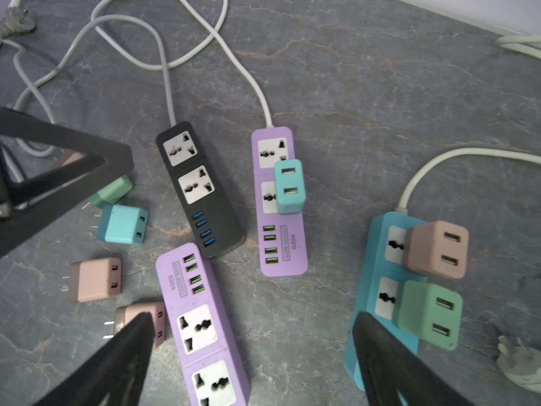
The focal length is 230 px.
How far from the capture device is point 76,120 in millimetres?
314

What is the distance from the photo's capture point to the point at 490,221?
0.915ft

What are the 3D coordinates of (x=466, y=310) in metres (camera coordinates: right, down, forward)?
(0.202, 0.104, 0.258)

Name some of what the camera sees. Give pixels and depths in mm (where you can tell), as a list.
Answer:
- loose teal plug (125, 225): 252 mm
- loose green plug (111, 191)

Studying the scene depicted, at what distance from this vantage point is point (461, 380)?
24.3 cm

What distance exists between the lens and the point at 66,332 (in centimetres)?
25.0

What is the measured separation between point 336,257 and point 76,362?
31.3cm

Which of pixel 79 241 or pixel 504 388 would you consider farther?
pixel 79 241

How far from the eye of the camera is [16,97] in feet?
1.067

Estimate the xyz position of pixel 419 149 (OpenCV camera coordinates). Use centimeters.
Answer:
(18.5, -6.3, 29.9)

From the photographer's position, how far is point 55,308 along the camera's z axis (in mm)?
256

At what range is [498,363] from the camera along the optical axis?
240 mm

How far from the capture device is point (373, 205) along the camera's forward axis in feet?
0.928

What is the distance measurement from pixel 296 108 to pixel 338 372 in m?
0.294

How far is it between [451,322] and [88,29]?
0.544m

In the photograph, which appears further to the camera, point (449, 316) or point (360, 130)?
point (360, 130)

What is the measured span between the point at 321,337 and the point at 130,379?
0.211 metres

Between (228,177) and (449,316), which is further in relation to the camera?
(228,177)
